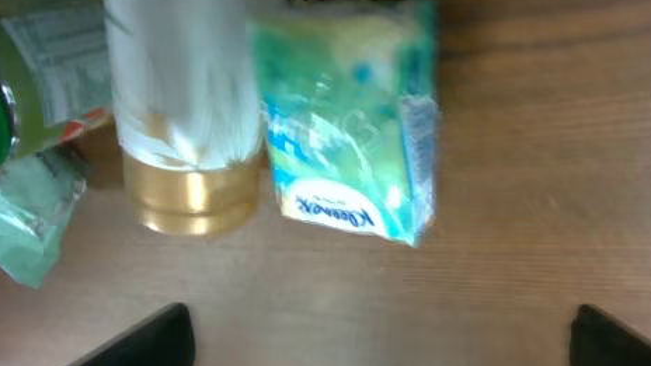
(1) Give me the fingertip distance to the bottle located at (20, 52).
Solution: about 0.143 meters
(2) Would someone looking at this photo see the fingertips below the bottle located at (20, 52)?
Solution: yes
